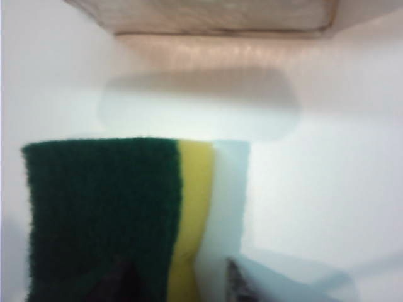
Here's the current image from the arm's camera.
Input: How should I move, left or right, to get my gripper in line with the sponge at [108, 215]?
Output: Left
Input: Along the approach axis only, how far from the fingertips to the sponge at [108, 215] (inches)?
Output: 0.3 in
